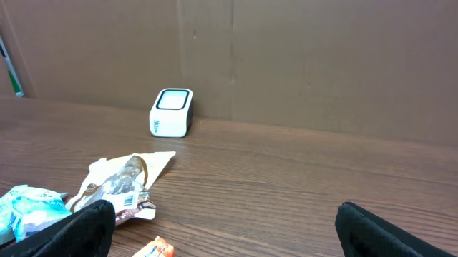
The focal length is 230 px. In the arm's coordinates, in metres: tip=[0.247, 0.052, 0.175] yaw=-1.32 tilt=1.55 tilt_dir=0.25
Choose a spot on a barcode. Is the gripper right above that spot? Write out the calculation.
Barcode: at (129, 199)
Spot straight below the gripper: below the picture
Error right in the picture ≈ -0.129 m
Error up in the picture ≈ 0.168 m
Picture right, in the arm's axes = (cos(yaw), sin(yaw)) = (cos(-1.32), sin(-1.32)) = (0.248, -0.969)
Picture up, in the arm's axes = (-sin(yaw), cos(yaw)) = (0.969, 0.248)
Move = error right × picture right + error up × picture up = -0.129 × (0.248, -0.969) + 0.168 × (0.969, 0.248) = (0.131, 0.167) m
Target = tip + move = (0.247, 0.052) + (0.131, 0.167) = (0.378, 0.219) m
Distance to move = √(0.131² + 0.167²) = 0.212 m
Lined up (within 0.02 m)? 0.212 ≥ 0.02, so no
